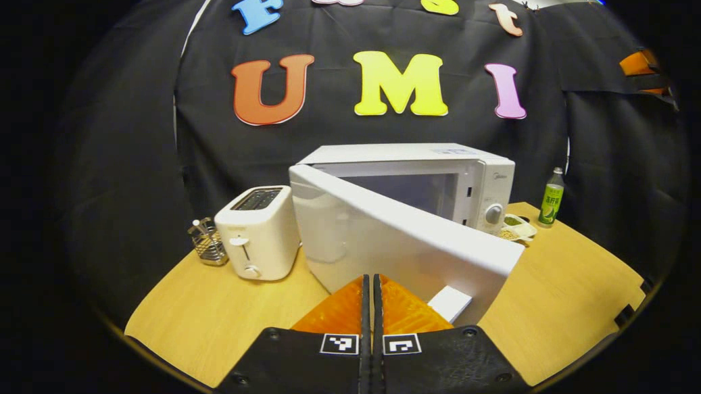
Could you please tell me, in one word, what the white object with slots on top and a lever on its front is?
Toaster
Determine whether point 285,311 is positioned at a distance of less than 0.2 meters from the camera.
Nope.
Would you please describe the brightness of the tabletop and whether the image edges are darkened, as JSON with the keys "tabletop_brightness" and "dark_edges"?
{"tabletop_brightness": "bright", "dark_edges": true}
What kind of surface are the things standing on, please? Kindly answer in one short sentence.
They are standing on a light wood-coloured tabletop.
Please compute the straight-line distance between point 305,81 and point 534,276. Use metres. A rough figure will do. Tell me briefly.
About 0.87 meters, straight-line.
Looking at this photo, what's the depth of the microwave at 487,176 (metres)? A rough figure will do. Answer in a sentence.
It's about 0.31 meters away.
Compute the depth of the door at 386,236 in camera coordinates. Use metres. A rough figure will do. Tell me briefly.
Roughly 0.15 meters.
